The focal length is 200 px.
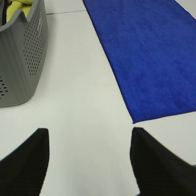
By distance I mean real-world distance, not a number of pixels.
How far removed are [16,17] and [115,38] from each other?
1.062 ft

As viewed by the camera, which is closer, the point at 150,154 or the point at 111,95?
the point at 150,154

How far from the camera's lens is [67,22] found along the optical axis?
0.645 meters

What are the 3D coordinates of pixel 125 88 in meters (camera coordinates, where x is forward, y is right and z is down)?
(0.475, 0.066, -0.023)

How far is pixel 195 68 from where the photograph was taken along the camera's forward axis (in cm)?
52.1

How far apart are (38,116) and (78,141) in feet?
0.346

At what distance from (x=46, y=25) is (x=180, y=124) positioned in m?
0.432

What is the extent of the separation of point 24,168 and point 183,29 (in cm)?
66.2

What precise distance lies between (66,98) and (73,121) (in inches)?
2.52

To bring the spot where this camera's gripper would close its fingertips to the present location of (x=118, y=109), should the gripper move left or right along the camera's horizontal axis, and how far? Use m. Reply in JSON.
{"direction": "right", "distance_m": 0.050}

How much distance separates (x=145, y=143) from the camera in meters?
0.099

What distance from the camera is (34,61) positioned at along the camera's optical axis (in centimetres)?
43.9

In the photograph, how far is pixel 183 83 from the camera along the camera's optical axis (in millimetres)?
490

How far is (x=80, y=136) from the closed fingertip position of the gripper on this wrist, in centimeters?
28.1

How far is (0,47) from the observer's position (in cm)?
31.9

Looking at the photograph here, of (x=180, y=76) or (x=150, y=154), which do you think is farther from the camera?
(x=180, y=76)

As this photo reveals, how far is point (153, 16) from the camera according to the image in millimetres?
673

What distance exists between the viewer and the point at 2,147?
0.380 metres

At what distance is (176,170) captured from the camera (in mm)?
78

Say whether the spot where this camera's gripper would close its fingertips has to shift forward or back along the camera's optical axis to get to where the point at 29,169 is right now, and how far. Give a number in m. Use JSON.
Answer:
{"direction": "back", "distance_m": 0.036}

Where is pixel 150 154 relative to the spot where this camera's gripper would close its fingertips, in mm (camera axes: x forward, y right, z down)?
(-29, 28, -1)

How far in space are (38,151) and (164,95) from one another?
0.411 m

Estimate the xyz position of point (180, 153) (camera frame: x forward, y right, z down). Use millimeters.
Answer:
(385, 151, 100)

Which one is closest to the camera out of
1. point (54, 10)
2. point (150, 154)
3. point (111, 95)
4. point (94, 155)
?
point (150, 154)

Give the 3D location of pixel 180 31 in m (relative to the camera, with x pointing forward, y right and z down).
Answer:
(0.620, 0.249, -0.203)

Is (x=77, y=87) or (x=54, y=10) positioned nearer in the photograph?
(x=77, y=87)

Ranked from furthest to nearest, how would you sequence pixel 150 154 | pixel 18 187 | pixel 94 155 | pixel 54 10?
pixel 54 10, pixel 94 155, pixel 150 154, pixel 18 187
